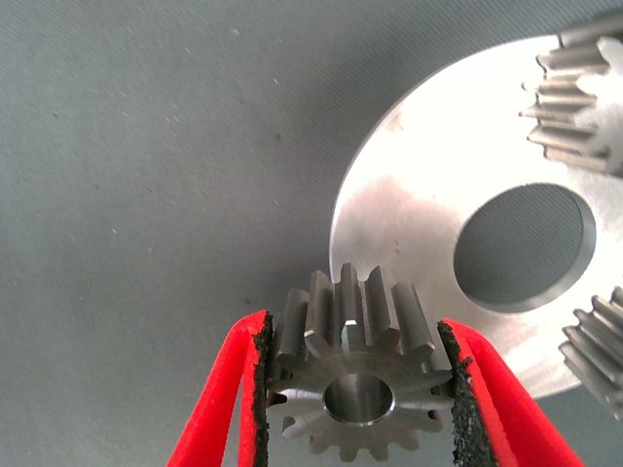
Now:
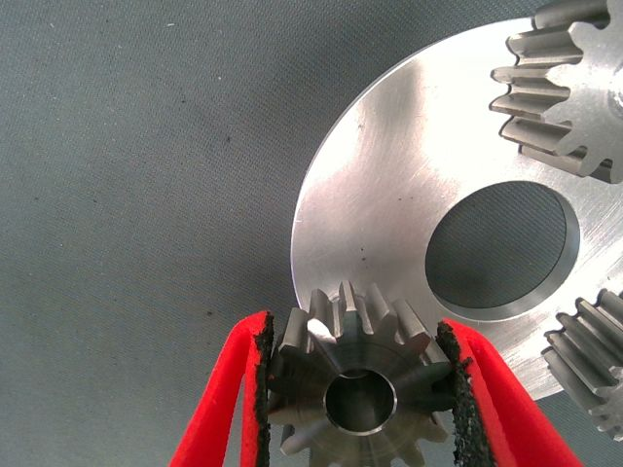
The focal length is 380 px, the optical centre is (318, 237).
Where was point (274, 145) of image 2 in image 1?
[319, 143]
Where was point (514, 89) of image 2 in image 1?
[541, 99]
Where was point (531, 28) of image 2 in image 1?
[558, 46]
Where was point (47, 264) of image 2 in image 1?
[98, 249]
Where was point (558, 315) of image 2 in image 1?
[575, 311]
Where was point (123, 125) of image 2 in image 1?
[182, 120]
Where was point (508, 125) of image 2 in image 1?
[535, 131]
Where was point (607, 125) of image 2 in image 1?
out of view
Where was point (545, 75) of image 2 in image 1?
[575, 83]
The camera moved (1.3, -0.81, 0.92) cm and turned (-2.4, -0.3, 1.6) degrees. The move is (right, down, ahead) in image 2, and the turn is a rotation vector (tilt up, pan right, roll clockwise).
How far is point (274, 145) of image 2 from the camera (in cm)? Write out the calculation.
Match in image 1: (319, 143)
Lens distortion: small
Corrected for the turn = (319, 143) rotated by (2.4, 0.3, -1.6) degrees = (318, 126)
Shift in x = 318 - 274 = 44 px
Pixels from centre = 318 - 318 = 0 px
Depth = (focal length × move right - pixels from centre × move ahead) / shift = (380 × 1.3 - 0 × 0.92) / 44 = (494 - 0) / 44 = 494 / 44 = 11.2 cm
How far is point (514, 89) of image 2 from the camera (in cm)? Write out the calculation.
Match in image 1: (541, 99)
Lens distortion: small
Corrected for the turn = (541, 99) rotated by (2.4, 0.3, -1.6) degrees = (543, 74)
Shift in x = 543 - 514 = 29 px
Pixels from centre = 543 - 318 = 225 px
Depth = (focal length × move right - pixels from centre × move ahead) / shift = (380 × 1.3 - 225 × 0.92) / 29 = (494 - 207) / 29 = 287 / 29 = 9.9 cm
